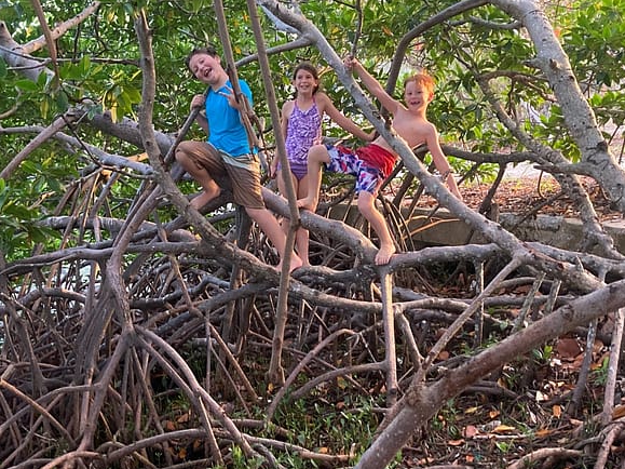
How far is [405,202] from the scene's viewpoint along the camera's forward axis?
6.37m

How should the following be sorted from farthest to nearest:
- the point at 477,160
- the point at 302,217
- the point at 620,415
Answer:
the point at 477,160 → the point at 302,217 → the point at 620,415

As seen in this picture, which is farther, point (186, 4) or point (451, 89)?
point (451, 89)

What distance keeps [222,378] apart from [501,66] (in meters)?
2.41

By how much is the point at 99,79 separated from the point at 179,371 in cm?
131

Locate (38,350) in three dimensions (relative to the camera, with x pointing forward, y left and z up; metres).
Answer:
(4.12, 1.49, -0.63)

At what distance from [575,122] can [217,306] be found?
1.98 metres

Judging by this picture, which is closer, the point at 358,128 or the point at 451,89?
the point at 358,128

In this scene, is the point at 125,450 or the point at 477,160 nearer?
the point at 125,450

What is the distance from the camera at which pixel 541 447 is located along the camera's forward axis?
9.80ft

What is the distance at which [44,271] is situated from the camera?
13.6 ft

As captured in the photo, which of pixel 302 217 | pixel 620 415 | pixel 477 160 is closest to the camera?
pixel 620 415

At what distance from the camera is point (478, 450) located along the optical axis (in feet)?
10.2

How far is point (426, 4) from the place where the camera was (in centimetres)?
429

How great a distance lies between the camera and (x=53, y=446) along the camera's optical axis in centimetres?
340

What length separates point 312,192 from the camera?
3.90 m

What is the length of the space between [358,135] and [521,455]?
5.57 ft

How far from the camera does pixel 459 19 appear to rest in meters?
4.34

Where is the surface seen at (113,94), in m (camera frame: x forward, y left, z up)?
(2.60, 0.67, 0.47)

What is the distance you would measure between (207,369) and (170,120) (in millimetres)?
1561

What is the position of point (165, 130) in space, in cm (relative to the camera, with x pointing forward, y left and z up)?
(467, 89, 63)

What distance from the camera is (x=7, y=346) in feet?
12.6

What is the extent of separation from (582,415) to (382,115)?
1622mm
